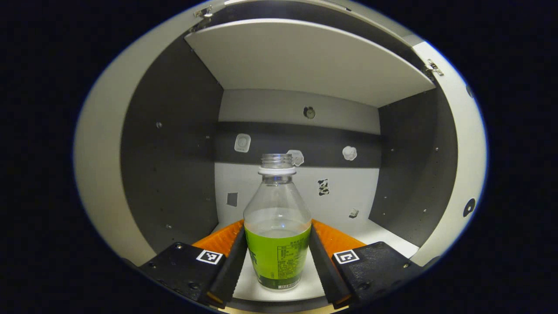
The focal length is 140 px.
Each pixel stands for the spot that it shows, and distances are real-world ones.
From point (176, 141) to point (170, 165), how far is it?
1.61 inches

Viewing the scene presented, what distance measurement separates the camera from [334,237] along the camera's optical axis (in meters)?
0.093

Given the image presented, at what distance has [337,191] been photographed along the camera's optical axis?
1.135 feet

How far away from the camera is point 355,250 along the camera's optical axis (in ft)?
0.204

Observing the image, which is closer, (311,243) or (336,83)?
(311,243)

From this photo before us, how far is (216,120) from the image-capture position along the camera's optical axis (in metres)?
0.307

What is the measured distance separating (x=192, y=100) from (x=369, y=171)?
0.471 meters

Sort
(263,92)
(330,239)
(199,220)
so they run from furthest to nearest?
(263,92) → (199,220) → (330,239)

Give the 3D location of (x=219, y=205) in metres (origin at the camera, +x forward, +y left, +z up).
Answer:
(0.330, 0.159, -0.138)

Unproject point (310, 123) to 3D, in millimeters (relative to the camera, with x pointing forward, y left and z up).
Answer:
(331, -79, 102)

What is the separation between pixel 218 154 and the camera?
1.059 ft

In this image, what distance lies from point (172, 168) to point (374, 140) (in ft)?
1.579

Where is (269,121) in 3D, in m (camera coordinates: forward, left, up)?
(0.325, 0.022, 0.104)

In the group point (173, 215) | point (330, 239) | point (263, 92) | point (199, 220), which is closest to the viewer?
point (330, 239)

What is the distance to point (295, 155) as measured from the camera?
0.334 m

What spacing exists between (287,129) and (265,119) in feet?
0.203

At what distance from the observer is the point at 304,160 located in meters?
0.336

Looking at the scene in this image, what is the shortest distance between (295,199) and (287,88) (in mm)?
316

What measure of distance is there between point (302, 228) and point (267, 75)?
1.029 feet

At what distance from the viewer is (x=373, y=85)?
22.1cm

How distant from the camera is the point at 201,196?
25.1 centimetres

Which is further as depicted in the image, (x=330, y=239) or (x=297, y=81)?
(x=297, y=81)

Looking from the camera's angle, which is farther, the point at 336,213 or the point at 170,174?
the point at 336,213
